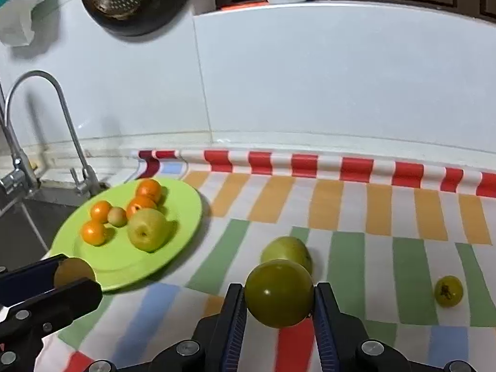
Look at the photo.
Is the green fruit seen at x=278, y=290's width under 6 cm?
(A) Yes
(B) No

(A)

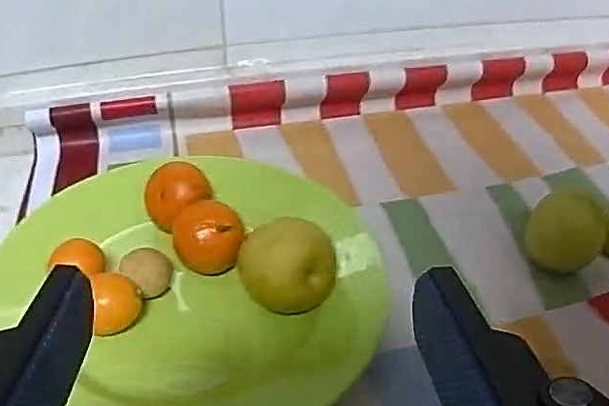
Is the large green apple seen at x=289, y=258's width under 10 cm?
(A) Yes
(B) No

(A)

